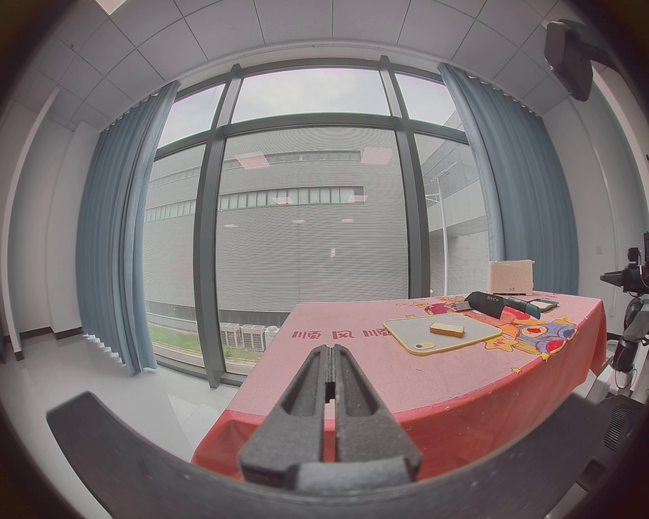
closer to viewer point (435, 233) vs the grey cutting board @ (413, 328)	the grey cutting board @ (413, 328)
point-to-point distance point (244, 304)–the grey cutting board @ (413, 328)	1133 mm
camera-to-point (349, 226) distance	1172 mm
